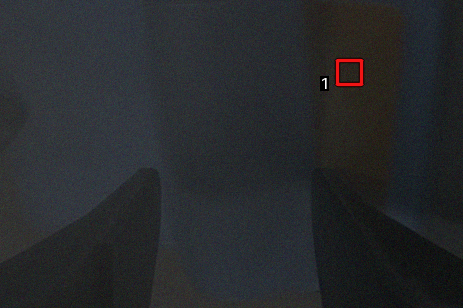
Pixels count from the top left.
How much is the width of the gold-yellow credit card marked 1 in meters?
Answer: 0.021m
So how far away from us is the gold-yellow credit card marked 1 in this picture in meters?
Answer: 0.140m
